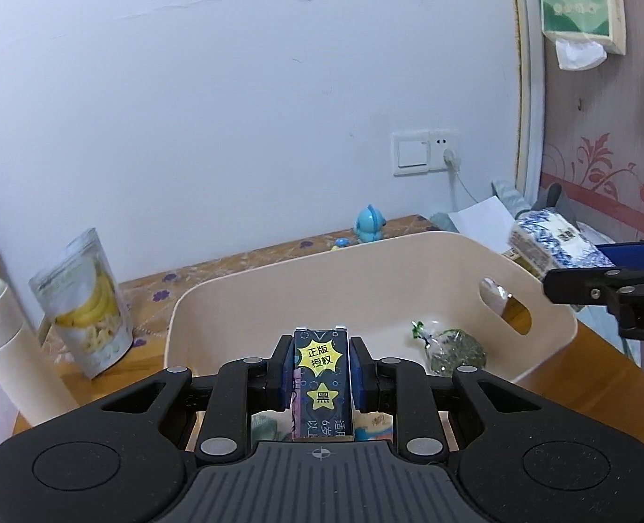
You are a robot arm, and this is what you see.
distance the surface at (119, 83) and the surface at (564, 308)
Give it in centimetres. Looks like 62.5 centimetres.
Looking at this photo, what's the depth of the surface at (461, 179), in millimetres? 739 millimetres from the camera.
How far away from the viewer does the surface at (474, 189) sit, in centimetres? 76.7 centimetres from the camera.
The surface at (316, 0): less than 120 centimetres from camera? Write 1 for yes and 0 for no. 1
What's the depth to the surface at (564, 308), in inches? Its depth is about 8.8 inches.
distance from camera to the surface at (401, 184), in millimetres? That's 686 millimetres.
